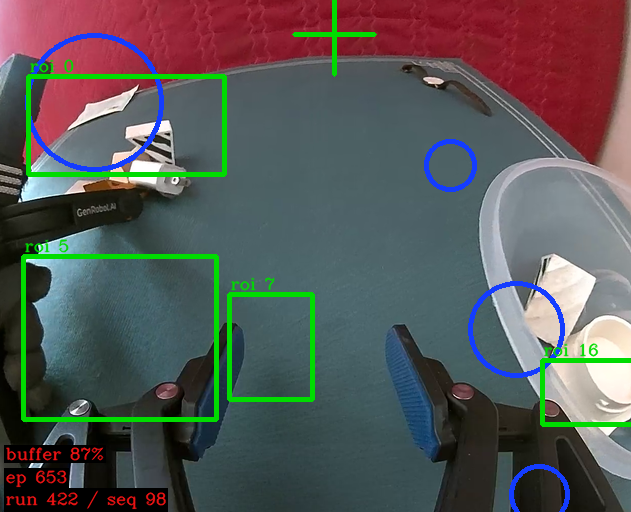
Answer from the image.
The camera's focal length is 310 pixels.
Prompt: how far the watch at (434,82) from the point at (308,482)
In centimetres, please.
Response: 44.6

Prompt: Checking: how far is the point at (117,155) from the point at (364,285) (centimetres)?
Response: 25.7

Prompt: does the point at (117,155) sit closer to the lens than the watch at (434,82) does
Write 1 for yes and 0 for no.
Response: 1

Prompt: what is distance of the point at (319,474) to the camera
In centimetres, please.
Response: 10.5

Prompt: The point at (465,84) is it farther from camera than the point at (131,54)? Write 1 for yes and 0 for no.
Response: 0

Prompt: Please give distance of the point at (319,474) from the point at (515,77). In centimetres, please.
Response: 72.3

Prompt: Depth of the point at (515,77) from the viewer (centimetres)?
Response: 48.0

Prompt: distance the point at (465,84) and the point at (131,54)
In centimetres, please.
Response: 61.8

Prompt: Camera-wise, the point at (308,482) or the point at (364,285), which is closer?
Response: point at (308,482)

